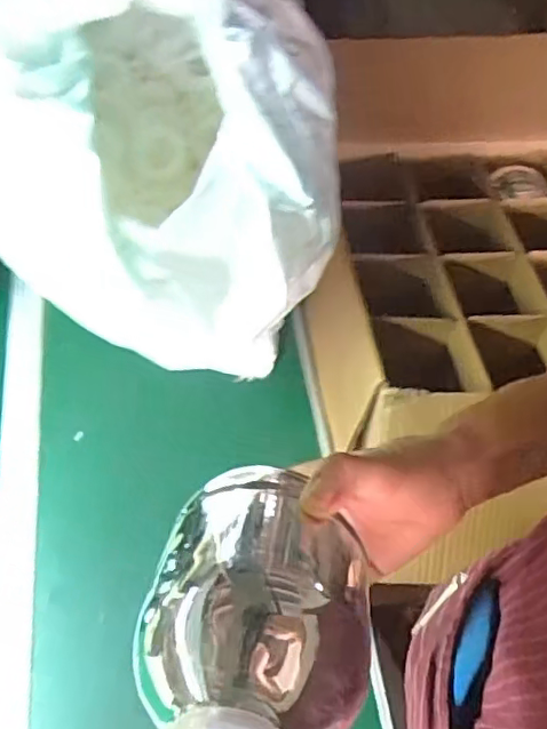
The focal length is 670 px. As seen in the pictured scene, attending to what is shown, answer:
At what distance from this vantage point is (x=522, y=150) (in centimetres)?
90.1

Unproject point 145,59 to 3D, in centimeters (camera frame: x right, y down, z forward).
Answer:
(-15.3, -36.6, 78.6)

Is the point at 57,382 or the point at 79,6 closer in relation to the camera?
the point at 79,6

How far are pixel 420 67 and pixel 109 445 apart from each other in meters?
0.68

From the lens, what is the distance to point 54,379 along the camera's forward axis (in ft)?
2.49

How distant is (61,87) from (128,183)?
156 millimetres

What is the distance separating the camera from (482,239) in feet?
2.83

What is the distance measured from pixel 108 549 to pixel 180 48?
57.7 cm

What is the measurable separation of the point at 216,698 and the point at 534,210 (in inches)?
30.38

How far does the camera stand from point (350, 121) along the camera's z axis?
901mm

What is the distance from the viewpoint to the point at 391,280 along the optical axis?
78.3cm

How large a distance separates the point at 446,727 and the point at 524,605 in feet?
0.36

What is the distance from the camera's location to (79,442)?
0.77 m

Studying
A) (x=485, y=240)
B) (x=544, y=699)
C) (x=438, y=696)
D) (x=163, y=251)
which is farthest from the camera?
(x=485, y=240)

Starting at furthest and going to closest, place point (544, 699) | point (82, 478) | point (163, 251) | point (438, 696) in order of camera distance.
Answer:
point (82, 478) > point (163, 251) > point (438, 696) > point (544, 699)

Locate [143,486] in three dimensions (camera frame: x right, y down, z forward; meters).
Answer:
(-0.151, 0.141, 0.777)

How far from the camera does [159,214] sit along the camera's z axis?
70.8cm

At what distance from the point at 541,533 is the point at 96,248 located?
1.494 feet

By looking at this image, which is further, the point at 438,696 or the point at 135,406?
the point at 135,406

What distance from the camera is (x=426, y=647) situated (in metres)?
0.51

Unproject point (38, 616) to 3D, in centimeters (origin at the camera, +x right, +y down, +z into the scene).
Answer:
(-23.2, 24.8, 66.3)

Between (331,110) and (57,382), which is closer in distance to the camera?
(331,110)

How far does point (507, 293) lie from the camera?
803 mm
